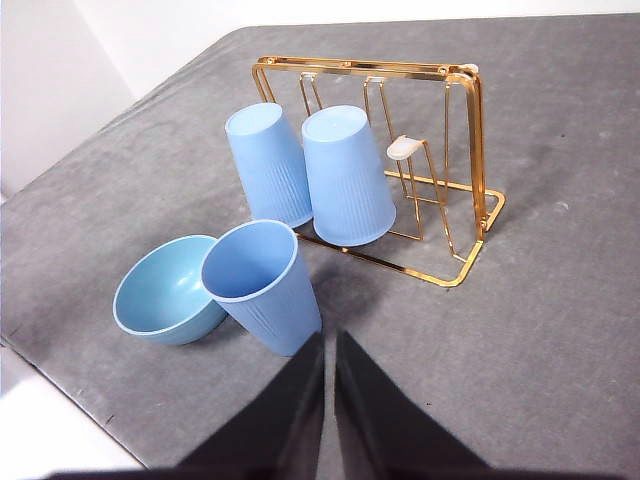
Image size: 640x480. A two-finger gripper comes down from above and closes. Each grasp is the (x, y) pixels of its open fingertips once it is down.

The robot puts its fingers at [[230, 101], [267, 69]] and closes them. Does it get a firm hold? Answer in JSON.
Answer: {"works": false, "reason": "misses"}

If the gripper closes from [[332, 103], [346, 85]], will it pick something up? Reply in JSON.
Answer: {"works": true}

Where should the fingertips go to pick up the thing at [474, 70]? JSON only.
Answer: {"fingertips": [[340, 106], [362, 83]]}

